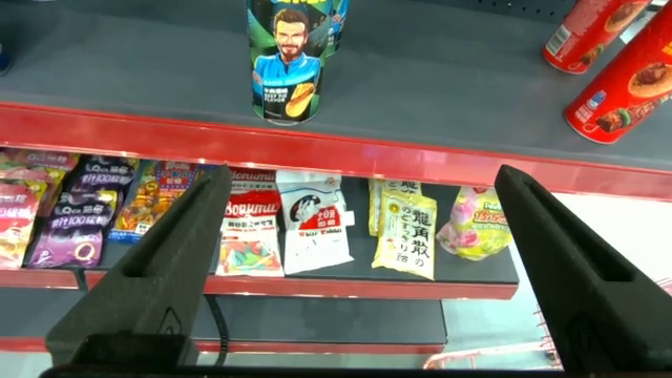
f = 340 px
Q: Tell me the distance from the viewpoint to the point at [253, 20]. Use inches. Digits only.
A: 9.7
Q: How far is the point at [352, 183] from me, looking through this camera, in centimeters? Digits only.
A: 80.8
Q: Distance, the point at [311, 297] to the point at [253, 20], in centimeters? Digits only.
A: 90.1
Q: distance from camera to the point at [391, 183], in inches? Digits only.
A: 31.3
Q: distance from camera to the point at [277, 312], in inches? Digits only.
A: 39.5
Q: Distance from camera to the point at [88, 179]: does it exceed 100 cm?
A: No.
